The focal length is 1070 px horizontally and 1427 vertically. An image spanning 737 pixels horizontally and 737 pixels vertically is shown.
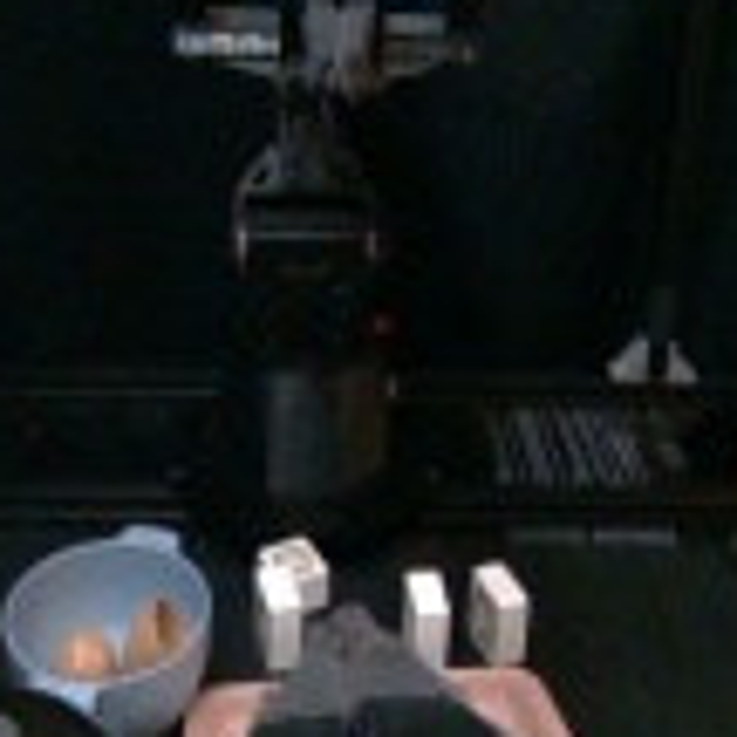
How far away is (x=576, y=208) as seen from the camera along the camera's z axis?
0.934 meters

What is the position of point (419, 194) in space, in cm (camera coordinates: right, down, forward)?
(4.3, -10.9, 92.6)

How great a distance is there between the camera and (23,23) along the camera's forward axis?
90.3 cm

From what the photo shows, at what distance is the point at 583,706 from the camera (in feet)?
1.995

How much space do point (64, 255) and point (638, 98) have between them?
1.645 ft

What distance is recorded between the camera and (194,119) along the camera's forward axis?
0.928 meters

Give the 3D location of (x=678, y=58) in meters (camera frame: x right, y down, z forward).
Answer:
(0.253, -0.189, 0.908)

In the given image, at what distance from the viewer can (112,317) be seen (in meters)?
0.965

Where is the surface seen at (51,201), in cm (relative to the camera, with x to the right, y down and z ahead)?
(-27.7, -10.9, 93.9)

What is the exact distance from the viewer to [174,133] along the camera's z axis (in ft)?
3.049

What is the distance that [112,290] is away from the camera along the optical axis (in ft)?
3.146

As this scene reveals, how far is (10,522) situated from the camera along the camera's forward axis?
0.754m

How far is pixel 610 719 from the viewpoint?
1.972ft
